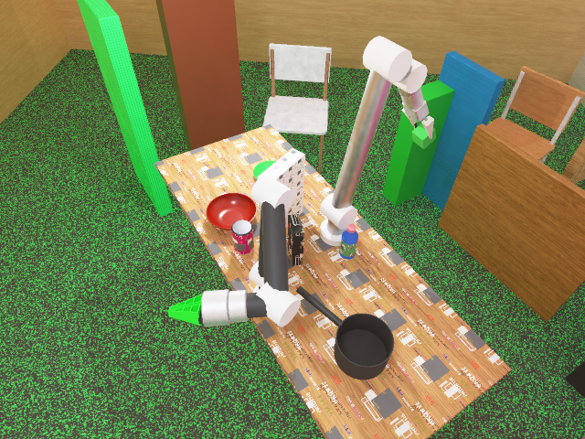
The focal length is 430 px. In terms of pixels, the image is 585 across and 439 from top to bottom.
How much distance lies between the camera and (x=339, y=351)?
3.966ft

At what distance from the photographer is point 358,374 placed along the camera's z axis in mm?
1218

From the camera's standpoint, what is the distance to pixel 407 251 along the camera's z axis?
275.8 centimetres

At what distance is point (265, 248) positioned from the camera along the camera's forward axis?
1.045 meters

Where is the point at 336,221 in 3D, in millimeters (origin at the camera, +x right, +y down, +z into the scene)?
(155, 8, 1484)

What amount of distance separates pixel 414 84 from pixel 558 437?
185.3 cm

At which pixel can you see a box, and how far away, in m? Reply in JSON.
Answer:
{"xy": [295, 240], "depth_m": 1.417}

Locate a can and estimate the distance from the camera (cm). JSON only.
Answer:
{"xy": [242, 237], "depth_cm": 148.2}

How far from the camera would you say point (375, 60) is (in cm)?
115.7

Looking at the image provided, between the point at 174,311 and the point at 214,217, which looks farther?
the point at 214,217

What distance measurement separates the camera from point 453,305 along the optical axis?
2.485 meters

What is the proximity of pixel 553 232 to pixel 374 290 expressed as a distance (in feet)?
4.218

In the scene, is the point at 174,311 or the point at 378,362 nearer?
the point at 174,311

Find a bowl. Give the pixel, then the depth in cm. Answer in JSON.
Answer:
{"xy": [230, 209], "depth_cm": 169.9}

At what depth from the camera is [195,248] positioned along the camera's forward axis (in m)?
2.760

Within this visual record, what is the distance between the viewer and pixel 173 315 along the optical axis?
1.005m

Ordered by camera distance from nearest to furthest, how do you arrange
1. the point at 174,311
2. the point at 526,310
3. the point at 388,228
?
the point at 174,311, the point at 526,310, the point at 388,228

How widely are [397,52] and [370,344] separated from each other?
85.5cm

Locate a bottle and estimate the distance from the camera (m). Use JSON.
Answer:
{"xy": [348, 242], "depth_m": 1.476}

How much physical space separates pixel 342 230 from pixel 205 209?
554mm

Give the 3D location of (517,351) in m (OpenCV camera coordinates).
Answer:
(1.240, 0.728, 2.292)
